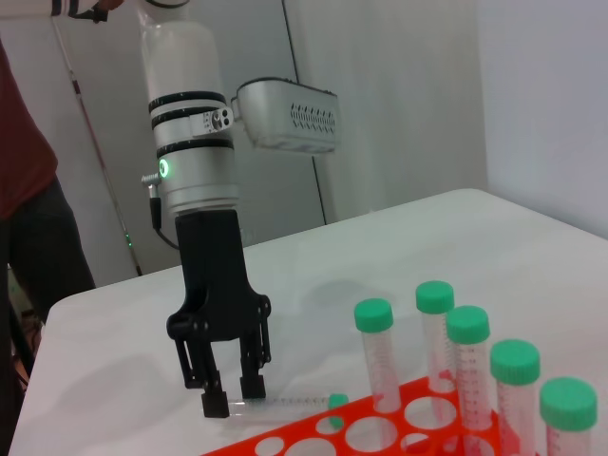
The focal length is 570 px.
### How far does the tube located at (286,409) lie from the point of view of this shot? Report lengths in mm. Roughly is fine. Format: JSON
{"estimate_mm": 443}

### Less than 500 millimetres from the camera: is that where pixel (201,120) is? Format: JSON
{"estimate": true}

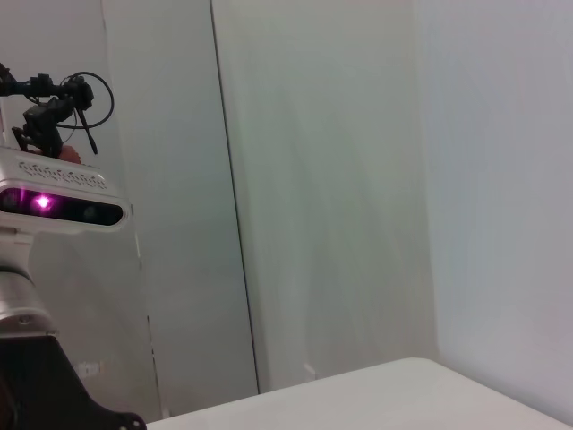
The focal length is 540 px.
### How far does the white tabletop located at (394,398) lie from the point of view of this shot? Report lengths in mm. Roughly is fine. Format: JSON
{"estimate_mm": 648}

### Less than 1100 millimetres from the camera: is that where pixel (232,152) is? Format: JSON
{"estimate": false}

